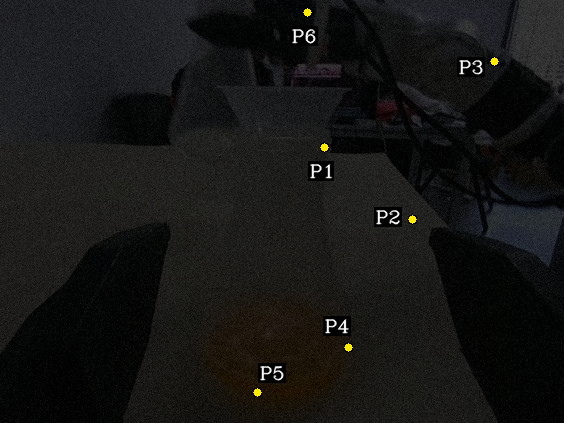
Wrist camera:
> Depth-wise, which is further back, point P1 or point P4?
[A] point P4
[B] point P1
[A]
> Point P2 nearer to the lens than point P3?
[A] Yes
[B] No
[B]
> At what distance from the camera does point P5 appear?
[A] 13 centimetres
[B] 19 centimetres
[B]
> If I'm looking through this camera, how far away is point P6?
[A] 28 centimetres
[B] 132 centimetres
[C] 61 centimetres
[A]
